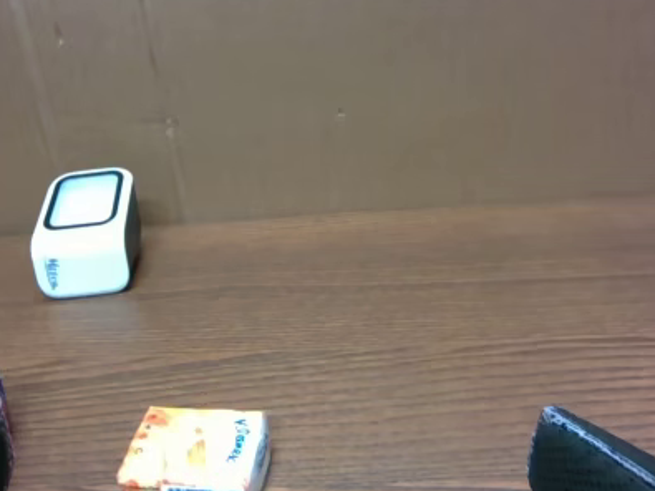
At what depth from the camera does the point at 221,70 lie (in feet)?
1.86

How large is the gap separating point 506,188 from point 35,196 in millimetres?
561

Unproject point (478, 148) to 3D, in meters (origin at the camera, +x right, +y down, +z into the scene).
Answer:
(0.165, -0.108, 0.615)

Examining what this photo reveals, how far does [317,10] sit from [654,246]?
392mm

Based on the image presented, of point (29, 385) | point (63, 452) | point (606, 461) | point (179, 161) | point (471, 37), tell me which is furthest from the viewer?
point (179, 161)

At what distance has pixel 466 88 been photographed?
585 millimetres

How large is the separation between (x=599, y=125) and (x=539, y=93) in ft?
0.25

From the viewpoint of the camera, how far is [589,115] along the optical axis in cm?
60.3

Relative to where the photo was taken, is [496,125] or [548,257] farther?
[496,125]

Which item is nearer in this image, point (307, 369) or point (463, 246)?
point (307, 369)

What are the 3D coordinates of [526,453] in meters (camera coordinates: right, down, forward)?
(0.112, 0.118, 0.320)

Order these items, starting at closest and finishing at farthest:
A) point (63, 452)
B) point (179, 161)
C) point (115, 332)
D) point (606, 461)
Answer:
point (606, 461), point (63, 452), point (115, 332), point (179, 161)

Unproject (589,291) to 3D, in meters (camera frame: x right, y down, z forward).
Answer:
(0.214, 0.037, 0.468)

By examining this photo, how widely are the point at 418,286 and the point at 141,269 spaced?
27.7cm

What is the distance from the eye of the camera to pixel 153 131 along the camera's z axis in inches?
23.36

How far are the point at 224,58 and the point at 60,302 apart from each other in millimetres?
301

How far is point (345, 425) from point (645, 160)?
0.49 meters

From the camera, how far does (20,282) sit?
1.729 ft

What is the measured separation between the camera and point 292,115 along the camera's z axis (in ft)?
1.94

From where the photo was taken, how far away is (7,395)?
0.37m

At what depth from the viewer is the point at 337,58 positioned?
56.5cm

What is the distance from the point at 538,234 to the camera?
22.19 inches

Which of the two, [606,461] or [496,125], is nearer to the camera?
[606,461]
